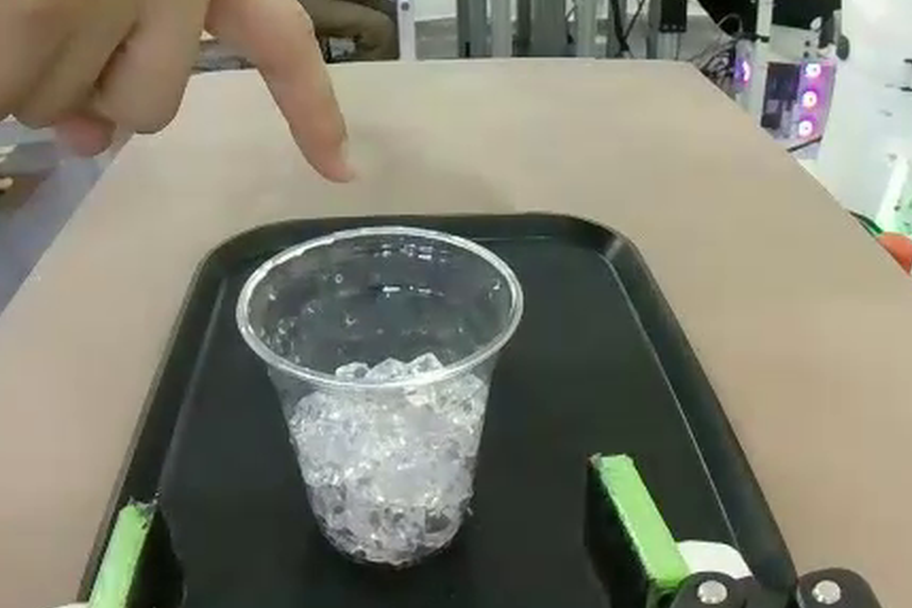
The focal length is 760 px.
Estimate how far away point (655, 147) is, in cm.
61.1
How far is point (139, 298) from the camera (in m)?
0.453
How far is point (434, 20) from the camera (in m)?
3.574
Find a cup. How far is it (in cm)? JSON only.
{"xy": [379, 328], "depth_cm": 29.4}
